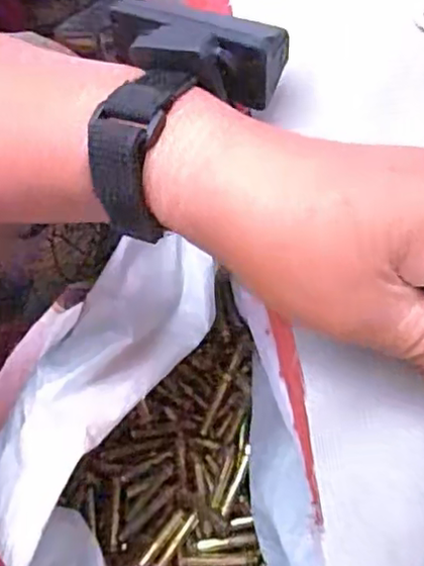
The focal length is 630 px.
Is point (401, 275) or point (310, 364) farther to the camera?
point (310, 364)

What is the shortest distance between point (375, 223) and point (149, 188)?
75 mm

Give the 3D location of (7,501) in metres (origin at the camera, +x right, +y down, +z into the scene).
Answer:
(-0.099, 0.103, 0.341)

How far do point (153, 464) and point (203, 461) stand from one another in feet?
0.140

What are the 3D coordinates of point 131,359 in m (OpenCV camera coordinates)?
(-0.050, 0.045, 0.421)

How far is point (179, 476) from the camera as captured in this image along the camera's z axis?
0.551 metres

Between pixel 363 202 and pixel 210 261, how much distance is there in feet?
0.938

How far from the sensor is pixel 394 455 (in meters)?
0.246

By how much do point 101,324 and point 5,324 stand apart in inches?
2.16

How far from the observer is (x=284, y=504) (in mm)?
380

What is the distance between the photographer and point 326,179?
19.2 cm

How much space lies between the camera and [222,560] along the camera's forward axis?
0.528m

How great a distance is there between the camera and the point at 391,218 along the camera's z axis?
18.4 centimetres

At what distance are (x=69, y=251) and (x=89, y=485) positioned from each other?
274mm

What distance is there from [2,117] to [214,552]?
0.407 m

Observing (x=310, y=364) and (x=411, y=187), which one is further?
(x=310, y=364)

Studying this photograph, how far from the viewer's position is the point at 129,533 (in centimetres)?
54.7

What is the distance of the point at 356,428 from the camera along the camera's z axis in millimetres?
247

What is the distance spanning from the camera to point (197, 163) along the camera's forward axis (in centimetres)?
20.0

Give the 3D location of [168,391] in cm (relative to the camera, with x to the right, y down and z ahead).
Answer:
(-3.6, 8.8, 57.1)
